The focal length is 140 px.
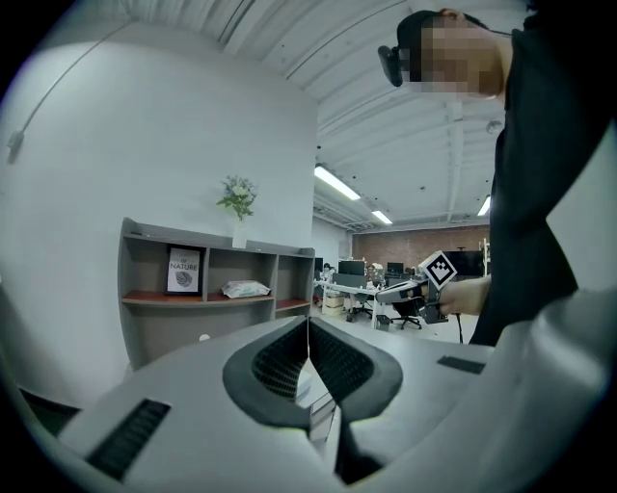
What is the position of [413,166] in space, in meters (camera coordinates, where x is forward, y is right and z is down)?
(2.002, 1.832, -1.412)

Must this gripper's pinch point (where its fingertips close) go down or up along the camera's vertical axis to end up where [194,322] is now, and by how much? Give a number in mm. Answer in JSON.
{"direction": "down", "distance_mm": 286}

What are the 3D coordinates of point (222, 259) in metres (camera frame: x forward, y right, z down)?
(0.630, -0.400, 0.057)

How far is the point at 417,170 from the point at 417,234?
287.5 centimetres

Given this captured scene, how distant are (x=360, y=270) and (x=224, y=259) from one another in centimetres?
261.6

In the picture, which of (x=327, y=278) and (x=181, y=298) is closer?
(x=181, y=298)

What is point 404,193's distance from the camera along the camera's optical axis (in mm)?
2920

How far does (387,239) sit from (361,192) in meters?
2.397

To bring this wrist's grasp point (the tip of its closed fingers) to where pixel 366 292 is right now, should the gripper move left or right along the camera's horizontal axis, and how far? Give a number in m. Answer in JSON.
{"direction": "right", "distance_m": 1.085}

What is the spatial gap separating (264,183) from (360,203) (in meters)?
3.229

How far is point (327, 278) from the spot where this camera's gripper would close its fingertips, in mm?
3464

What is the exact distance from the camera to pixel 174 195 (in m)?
0.481

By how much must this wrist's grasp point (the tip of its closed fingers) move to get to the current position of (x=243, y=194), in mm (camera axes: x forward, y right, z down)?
(436, -266, -267)

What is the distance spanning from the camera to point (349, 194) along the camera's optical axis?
2508 millimetres

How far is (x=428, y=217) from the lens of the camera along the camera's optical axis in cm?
375.7

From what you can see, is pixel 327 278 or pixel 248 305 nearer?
pixel 248 305

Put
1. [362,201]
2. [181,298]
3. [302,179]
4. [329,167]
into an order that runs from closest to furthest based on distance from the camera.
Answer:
[181,298], [302,179], [329,167], [362,201]

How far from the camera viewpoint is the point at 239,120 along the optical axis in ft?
2.162

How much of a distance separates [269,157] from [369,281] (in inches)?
104.76

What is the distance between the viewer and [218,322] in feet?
1.959

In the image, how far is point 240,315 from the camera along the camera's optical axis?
2.220 ft

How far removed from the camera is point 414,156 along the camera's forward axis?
1781mm

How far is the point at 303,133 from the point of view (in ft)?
3.396

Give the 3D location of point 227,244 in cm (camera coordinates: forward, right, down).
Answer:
(63.9, -37.9, -1.6)

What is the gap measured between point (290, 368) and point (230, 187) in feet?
1.946

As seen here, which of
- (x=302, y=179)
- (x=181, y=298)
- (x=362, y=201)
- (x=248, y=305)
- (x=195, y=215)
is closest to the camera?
(x=181, y=298)

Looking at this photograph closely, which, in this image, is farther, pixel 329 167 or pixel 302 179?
pixel 329 167
